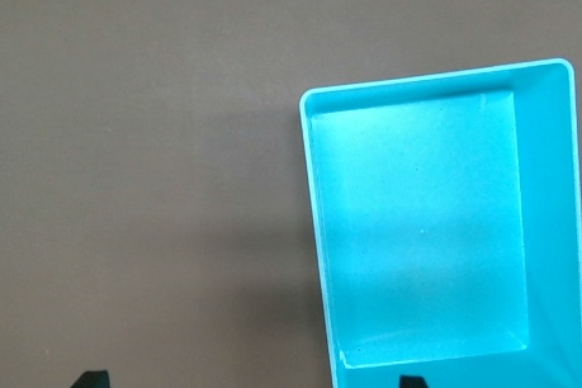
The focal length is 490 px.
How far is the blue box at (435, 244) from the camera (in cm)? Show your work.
True span ≈ 26.1 cm
Edge pixels: (318, 258), (580, 229)
Span in pixels = √((580 - 318)² + (258 - 229)²) = 264 px
Depth = focal length × true span / span in pixels = 490 × 26.1 / 264 = 48.4 cm
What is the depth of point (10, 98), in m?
0.540
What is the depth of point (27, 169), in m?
0.549
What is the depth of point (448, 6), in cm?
51.9
